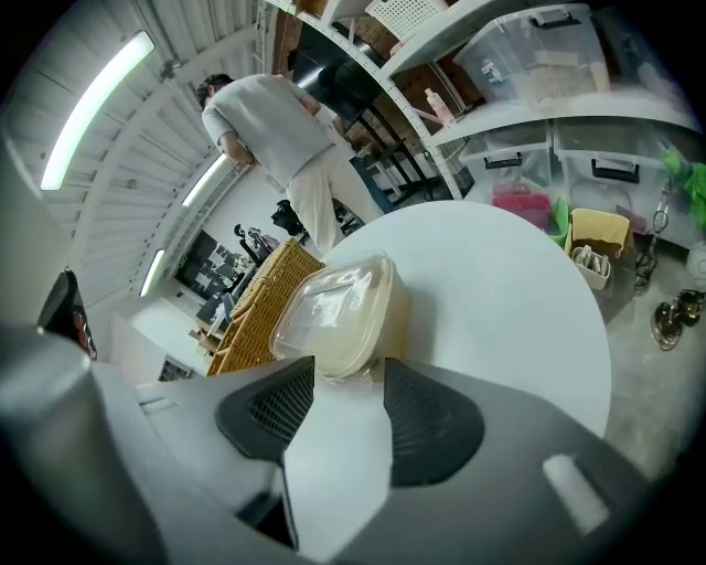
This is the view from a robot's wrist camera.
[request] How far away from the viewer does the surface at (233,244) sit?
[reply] ~4.00 m
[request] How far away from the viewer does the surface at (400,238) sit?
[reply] ~0.23 m
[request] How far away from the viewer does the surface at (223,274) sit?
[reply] ~2.67 m
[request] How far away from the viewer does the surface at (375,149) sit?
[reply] ~1.26 m
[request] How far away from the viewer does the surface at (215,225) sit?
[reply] ~3.68 m
